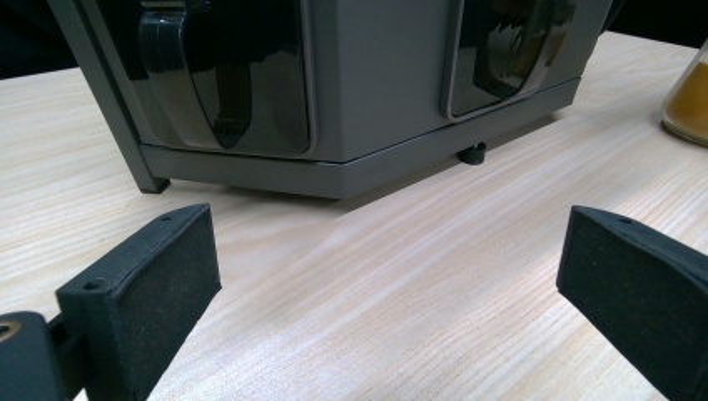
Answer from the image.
Comparing the surface at (535, 97) with the surface at (294, 194), the nearer to the camera is the surface at (294, 194).
Measured from the camera, the surface at (501, 366) is 17.4 cm away.
Measured point to point, the surface at (465, 197) and the surface at (441, 131) are 5.5 cm apart.
